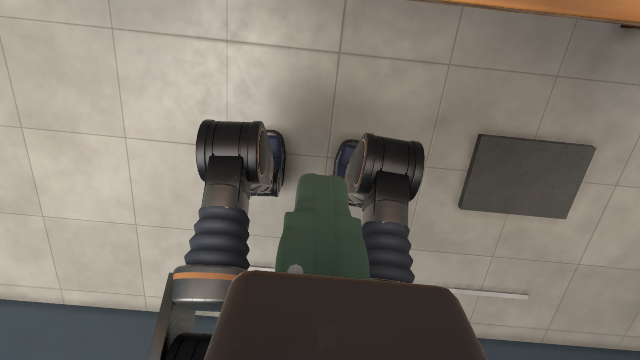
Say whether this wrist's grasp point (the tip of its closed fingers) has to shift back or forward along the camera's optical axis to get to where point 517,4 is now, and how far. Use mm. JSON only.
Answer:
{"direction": "forward", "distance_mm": 90}

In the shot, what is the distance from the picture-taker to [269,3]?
926 mm

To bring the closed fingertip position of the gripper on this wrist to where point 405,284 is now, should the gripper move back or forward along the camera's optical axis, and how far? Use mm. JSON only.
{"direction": "back", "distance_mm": 119}

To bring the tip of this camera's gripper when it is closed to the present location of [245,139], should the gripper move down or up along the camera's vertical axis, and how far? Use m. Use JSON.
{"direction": "up", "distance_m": 0.073}

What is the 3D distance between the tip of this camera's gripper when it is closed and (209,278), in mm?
386

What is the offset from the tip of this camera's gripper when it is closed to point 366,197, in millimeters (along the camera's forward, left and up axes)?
(492, -84, -27)

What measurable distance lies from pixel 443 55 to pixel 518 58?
0.202 m

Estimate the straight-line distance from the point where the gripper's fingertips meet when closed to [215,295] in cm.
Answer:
38.4

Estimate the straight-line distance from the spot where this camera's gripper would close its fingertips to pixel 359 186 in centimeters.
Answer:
46.7

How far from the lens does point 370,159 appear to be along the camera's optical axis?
61.0 centimetres

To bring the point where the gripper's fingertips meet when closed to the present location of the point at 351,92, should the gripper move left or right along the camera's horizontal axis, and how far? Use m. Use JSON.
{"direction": "right", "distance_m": 0.087}

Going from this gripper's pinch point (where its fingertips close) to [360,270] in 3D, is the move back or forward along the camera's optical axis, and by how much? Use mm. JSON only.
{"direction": "back", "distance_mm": 66}

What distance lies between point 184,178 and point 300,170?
1.184 ft

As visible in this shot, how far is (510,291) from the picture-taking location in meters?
1.297

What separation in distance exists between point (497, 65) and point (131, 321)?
144.3 centimetres

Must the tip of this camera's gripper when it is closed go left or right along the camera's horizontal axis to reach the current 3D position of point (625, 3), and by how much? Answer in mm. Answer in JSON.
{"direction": "right", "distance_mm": 216}

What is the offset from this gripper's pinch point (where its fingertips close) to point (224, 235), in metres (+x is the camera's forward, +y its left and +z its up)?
(0.370, 0.142, -0.077)

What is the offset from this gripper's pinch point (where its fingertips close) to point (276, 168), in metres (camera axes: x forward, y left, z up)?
(0.852, 0.123, 0.037)

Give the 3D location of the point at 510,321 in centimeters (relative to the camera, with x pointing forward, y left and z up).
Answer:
(135.4, -70.9, -52.7)

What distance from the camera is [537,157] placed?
106.2 cm
